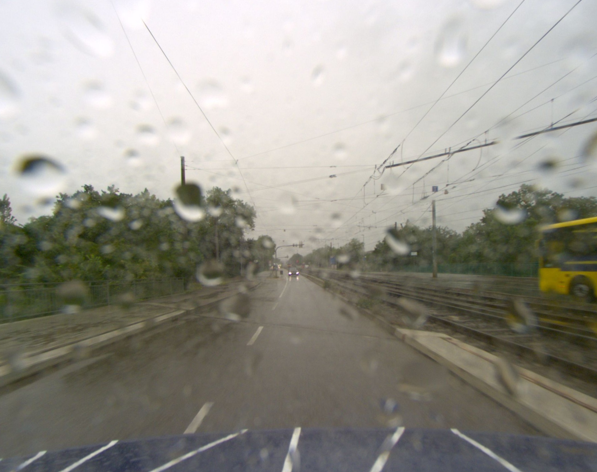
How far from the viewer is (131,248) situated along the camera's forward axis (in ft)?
68.7

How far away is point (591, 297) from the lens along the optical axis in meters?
10.4

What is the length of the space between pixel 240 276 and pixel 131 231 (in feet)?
126

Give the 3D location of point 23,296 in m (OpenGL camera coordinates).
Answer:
(-10.48, -2.31, -11.41)

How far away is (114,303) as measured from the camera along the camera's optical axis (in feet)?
52.6

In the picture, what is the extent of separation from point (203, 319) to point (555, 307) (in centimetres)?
1262

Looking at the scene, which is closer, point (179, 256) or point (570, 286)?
point (570, 286)

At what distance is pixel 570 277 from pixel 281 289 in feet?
60.9

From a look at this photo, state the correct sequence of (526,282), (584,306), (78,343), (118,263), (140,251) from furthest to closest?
(526,282), (140,251), (118,263), (584,306), (78,343)

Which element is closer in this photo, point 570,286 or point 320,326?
point 320,326

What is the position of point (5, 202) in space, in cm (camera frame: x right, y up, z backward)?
(-3501, 384, -3727)

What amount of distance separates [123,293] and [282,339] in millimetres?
15354

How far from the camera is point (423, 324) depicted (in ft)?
27.6

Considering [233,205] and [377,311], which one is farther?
[233,205]

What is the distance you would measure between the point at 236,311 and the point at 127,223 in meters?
15.7

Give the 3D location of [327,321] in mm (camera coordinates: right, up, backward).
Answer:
(912, -2767, -9601)

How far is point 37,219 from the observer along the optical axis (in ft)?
74.1

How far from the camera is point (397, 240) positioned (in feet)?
200

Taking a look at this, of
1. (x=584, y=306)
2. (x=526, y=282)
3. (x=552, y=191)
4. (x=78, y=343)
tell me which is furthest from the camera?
(x=552, y=191)

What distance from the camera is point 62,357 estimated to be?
5.67 meters

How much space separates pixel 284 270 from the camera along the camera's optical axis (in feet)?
180

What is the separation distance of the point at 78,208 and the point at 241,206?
118ft

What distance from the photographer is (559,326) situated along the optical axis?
24.7 ft
